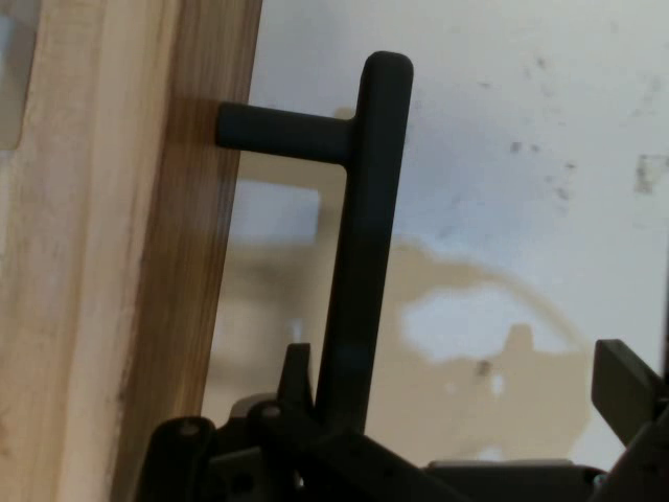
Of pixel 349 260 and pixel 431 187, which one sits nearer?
pixel 349 260

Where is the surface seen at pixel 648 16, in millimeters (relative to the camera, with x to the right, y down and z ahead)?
(126, -94, 257)

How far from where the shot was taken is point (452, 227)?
253 millimetres

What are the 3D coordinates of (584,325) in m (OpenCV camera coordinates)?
(0.098, 0.030, 0.251)

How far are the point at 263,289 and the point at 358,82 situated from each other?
0.092 metres

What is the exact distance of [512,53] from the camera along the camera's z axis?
0.256 m

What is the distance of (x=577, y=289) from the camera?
0.252 metres

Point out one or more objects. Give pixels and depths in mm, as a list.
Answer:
- handle (361, 241): 179 mm

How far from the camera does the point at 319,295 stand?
252mm

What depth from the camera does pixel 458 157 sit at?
254mm

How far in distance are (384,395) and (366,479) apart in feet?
0.502

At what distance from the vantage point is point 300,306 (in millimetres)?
252

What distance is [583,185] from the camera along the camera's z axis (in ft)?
0.832

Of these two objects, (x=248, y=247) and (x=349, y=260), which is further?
(x=248, y=247)

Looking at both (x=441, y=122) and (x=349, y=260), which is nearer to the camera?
(x=349, y=260)

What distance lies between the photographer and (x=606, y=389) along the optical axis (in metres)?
0.165

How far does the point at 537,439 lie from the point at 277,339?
10.9cm

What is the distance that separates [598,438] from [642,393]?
0.118 meters
